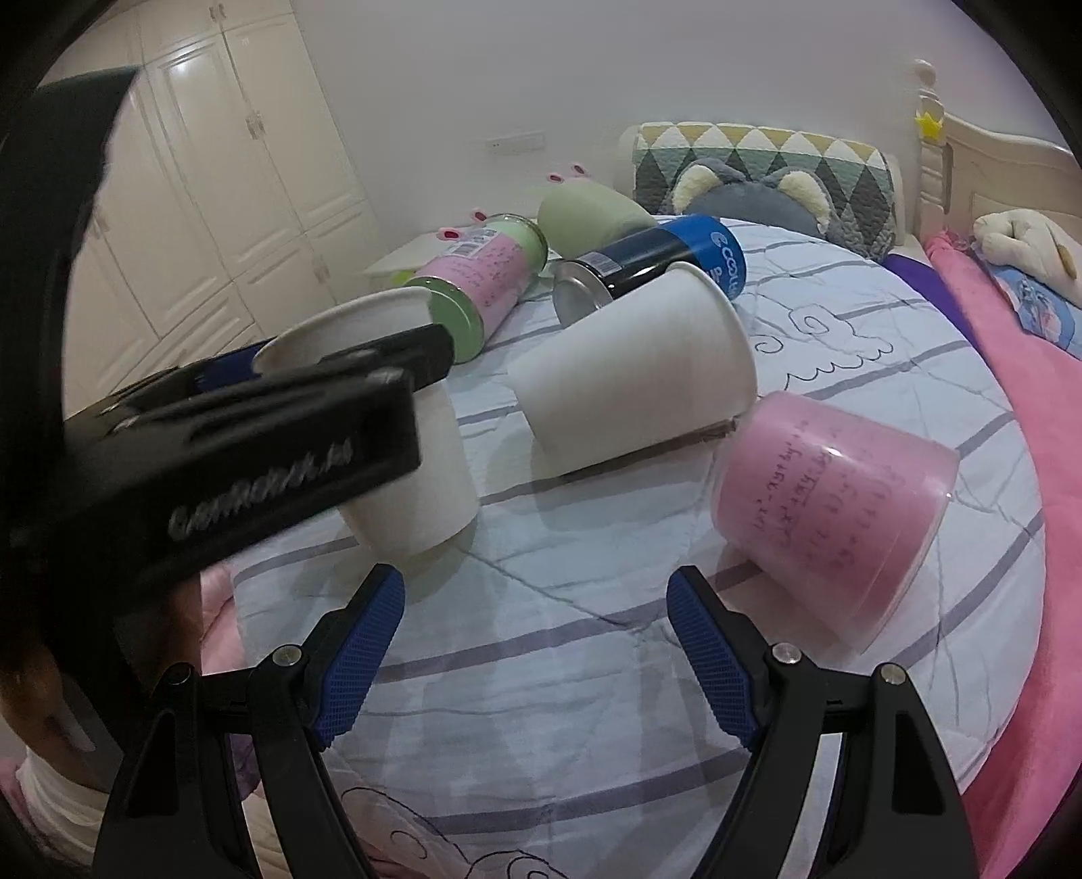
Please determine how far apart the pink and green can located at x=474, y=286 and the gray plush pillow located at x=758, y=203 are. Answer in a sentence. The vector from the pink and green can located at x=474, y=286 to the gray plush pillow located at x=758, y=203 has a length of 76.1 centimeters.
